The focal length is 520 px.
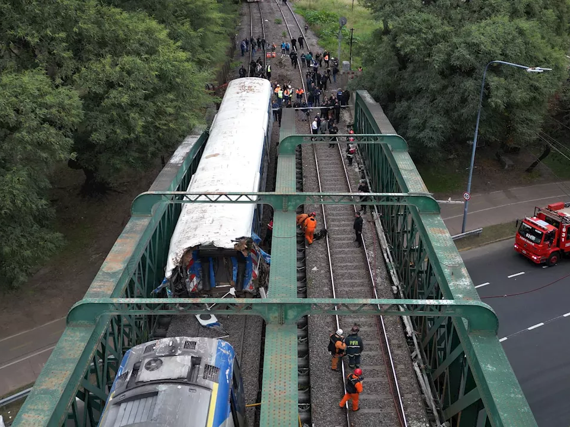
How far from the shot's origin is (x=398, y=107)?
3126cm

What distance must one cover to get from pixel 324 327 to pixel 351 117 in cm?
1979

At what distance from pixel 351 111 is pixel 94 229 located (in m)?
16.9

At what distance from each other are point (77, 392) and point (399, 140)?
13.7 metres

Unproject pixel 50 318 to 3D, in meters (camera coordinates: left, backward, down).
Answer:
(10.18, -22.55, 4.56)

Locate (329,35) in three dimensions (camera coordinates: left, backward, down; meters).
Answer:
(-4.58, -53.64, -18.48)

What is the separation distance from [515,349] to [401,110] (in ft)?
51.9

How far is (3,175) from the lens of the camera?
63.5 ft

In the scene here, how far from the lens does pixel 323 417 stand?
11599mm

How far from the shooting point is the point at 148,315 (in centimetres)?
1515

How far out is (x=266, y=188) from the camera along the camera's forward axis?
25.0m

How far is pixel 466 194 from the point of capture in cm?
2556

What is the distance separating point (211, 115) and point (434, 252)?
58.0 feet

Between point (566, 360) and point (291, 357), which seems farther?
point (566, 360)

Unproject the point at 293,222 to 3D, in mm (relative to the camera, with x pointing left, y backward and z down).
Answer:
(-228, -14710, 245)

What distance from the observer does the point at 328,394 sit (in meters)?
12.2

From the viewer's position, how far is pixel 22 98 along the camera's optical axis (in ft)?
60.4

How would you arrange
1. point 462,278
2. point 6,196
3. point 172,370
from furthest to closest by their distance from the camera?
1. point 6,196
2. point 462,278
3. point 172,370

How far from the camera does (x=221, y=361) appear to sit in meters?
10.4

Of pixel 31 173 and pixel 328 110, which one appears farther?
pixel 328 110

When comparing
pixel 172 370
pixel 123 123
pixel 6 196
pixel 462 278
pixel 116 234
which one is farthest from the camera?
pixel 116 234

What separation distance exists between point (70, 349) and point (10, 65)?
1535 centimetres
